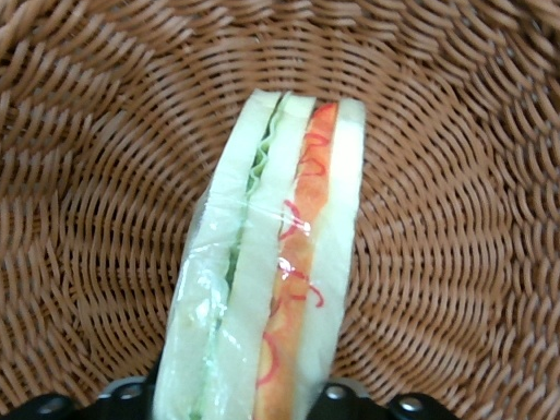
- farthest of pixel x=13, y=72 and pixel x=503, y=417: pixel x=503, y=417
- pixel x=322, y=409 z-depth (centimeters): 10
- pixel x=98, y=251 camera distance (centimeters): 20
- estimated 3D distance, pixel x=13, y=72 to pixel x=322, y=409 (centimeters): 16
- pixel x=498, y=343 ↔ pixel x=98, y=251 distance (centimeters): 20
